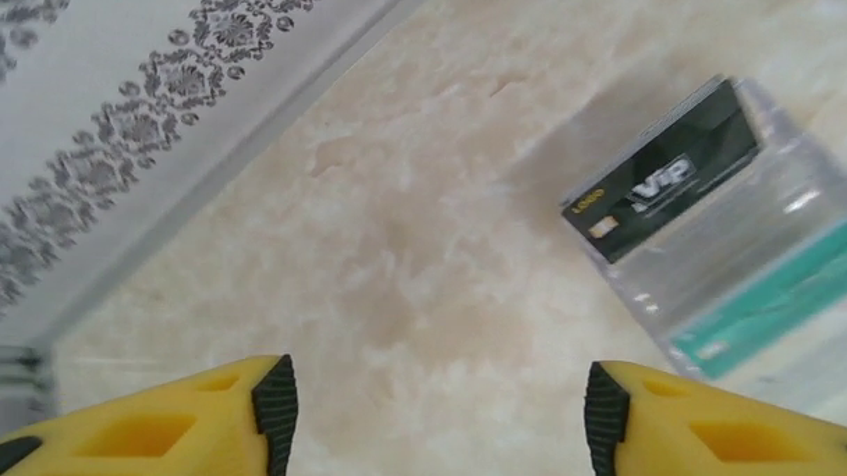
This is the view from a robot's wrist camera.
1. Counting pixel rows from the top of the image, which of the teal card at (825, 270) or the black VIP card at (691, 152) has the higher row index?
the teal card
2. Looking from the camera, where would a wedge on the black VIP card at (691, 152) stop it from drifting sideways into the teal card at (825, 270), left or right?
right
3. If I want a cropped picture showing the teal card at (825, 270) without the black VIP card at (691, 152), should I cut from the left or right side?
left
